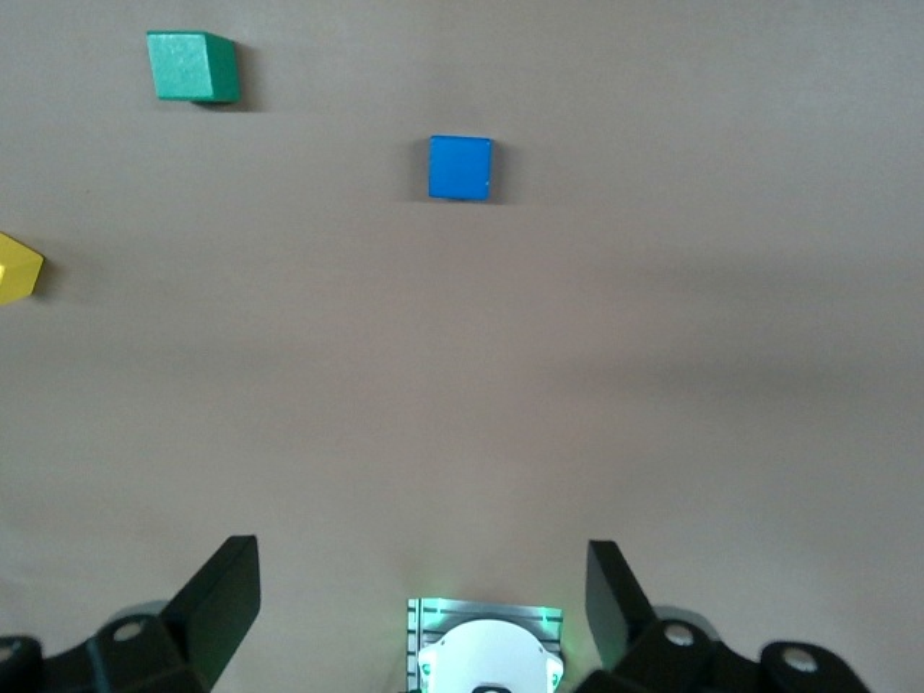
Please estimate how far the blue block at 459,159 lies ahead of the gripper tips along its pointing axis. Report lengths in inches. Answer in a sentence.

Measured along the approach axis, the fingertips are short of the blue block at 459,159 by 12.7 inches.

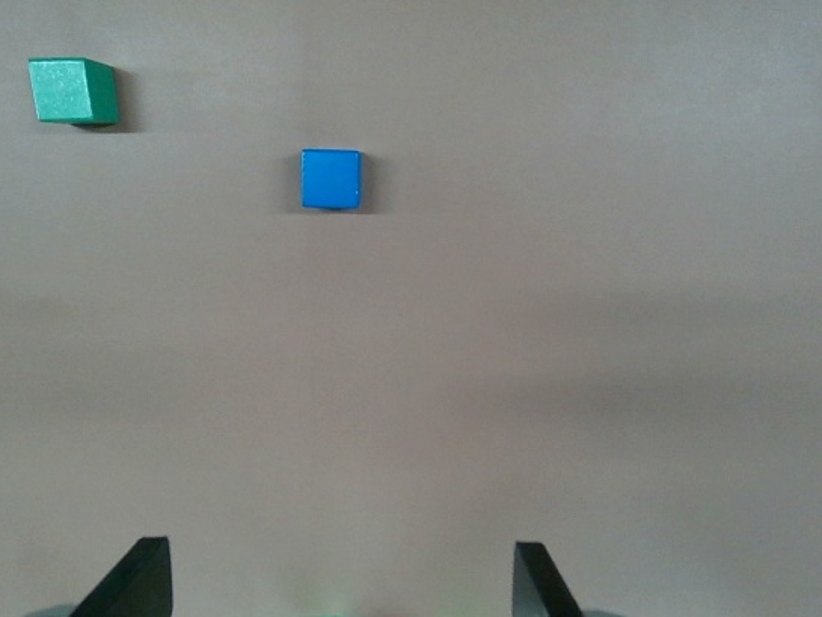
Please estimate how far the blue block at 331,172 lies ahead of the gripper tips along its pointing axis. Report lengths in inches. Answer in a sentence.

Measured along the approach axis, the fingertips are short of the blue block at 331,172 by 14.5 inches.

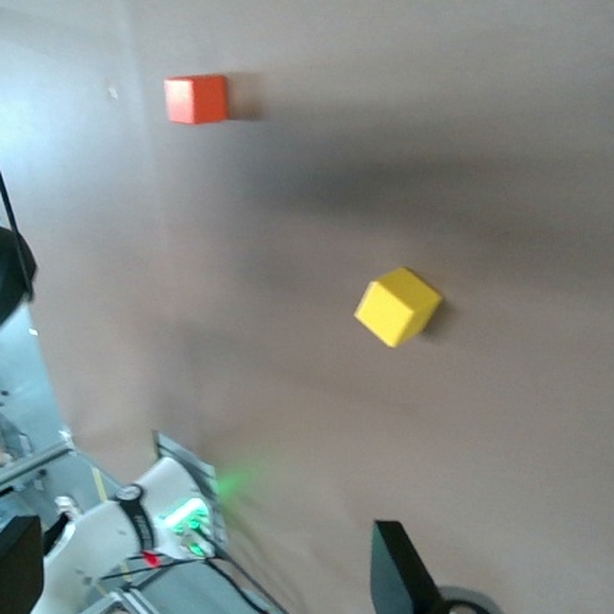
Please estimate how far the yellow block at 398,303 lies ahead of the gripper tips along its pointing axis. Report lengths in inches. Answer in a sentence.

Measured along the approach axis, the fingertips are short of the yellow block at 398,303 by 13.9 inches.

